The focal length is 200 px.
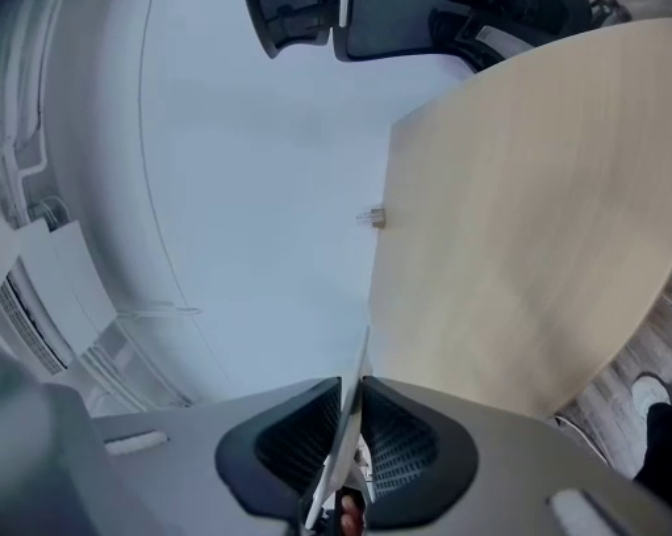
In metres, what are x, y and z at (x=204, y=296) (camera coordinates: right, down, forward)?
(-0.990, 0.197, 1.356)

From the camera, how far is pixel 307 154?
0.886m

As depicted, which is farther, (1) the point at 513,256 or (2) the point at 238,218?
(2) the point at 238,218

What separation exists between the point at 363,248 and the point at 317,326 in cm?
71.0

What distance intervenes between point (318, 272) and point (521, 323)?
3.590 feet

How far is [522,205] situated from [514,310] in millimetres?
129

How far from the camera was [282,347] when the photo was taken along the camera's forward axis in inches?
63.68

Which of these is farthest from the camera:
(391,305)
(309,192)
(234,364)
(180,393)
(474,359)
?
(180,393)

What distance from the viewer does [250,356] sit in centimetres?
171.7

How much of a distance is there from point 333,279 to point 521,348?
1.099 meters

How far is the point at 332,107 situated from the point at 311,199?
445 mm

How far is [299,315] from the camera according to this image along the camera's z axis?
1.411 metres

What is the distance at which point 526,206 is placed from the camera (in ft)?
0.557

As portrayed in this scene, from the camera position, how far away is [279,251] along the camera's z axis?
115.4 centimetres

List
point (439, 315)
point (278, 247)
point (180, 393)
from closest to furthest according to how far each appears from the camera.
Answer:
point (439, 315), point (278, 247), point (180, 393)

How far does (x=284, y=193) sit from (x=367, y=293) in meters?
0.781

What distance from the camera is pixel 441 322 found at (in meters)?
0.368

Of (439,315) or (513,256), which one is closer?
(513,256)

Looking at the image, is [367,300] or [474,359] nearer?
[474,359]

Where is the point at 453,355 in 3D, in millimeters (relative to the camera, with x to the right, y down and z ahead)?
(215, 160, 308)

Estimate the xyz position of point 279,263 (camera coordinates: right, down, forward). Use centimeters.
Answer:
(-34.3, -3.0, 119.5)

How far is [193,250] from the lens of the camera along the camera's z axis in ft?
3.812

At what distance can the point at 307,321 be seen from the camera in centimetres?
143.5
